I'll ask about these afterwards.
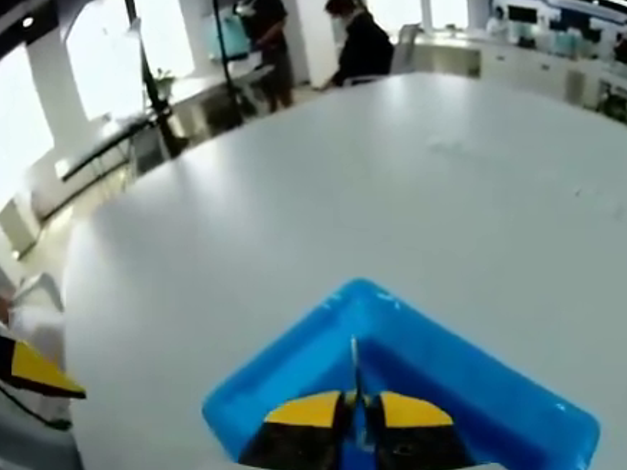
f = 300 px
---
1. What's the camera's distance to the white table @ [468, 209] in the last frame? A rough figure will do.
30 centimetres
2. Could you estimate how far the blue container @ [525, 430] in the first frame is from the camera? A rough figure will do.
11 centimetres
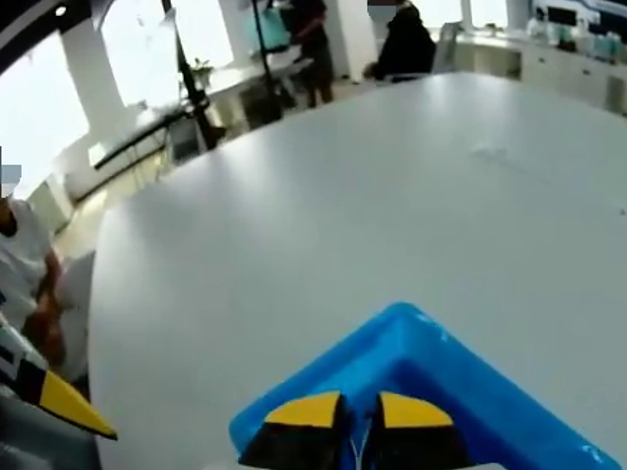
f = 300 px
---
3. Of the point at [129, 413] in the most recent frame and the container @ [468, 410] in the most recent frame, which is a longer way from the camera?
the point at [129, 413] in the most recent frame
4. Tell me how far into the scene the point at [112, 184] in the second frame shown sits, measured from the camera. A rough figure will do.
320 centimetres
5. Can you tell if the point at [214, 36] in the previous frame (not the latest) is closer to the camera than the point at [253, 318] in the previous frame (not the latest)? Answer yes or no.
no
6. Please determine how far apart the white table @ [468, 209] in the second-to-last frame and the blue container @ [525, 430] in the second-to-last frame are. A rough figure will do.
24 centimetres
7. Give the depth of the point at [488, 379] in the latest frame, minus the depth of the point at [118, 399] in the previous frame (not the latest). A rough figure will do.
-8 centimetres
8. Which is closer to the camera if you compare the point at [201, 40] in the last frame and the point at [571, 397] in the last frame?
the point at [571, 397] in the last frame
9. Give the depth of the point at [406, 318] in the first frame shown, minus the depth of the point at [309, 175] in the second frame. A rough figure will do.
-27 centimetres
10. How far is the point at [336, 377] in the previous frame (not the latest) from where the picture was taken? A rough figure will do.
19 centimetres
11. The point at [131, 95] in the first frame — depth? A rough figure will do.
62 centimetres
